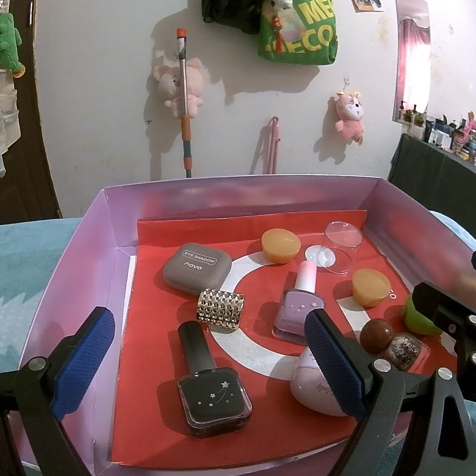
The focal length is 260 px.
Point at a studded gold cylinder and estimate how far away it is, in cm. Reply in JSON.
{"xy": [221, 309], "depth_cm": 16.7}
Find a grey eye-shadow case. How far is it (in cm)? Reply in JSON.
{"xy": [196, 269], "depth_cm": 19.8}
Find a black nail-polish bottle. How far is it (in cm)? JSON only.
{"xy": [214, 394], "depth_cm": 11.2}
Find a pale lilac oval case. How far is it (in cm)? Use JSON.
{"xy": [313, 385], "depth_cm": 11.2}
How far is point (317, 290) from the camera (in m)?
0.202
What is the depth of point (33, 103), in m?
0.809
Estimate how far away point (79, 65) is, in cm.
79.0
